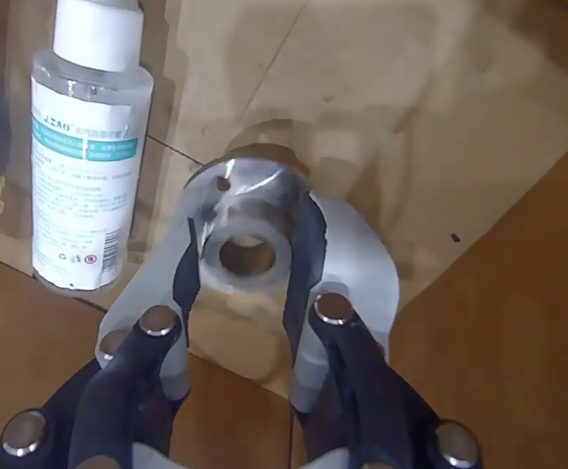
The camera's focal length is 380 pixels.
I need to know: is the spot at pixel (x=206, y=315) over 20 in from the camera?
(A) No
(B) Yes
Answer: (A)
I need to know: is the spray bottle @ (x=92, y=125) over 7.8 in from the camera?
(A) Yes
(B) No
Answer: (B)
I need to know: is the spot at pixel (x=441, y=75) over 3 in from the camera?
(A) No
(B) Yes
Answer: (B)
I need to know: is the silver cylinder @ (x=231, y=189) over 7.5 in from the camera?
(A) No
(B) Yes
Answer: (A)
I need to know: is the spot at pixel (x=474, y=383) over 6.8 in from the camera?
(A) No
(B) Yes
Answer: (A)
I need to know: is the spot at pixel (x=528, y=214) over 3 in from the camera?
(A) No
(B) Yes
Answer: (B)
